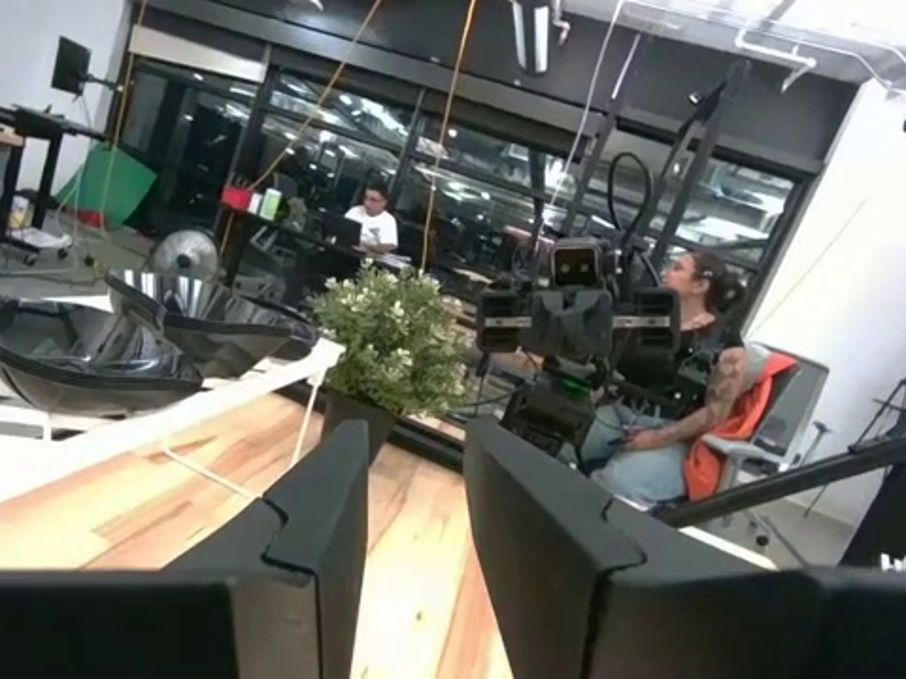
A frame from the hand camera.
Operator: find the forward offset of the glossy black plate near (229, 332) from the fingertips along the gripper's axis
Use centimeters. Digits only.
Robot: 22.5
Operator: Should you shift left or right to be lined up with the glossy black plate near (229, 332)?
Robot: left
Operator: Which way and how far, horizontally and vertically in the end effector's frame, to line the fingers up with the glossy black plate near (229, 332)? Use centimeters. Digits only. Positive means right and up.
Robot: [-8.6, -5.4]
